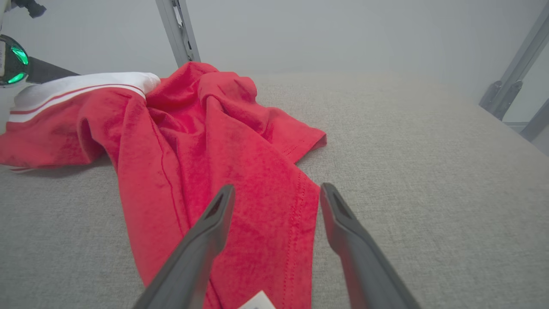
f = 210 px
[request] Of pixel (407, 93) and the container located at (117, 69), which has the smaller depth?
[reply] no container in view
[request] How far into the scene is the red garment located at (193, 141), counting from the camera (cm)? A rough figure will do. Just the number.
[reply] 18
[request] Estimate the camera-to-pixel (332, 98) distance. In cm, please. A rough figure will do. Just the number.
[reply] 27
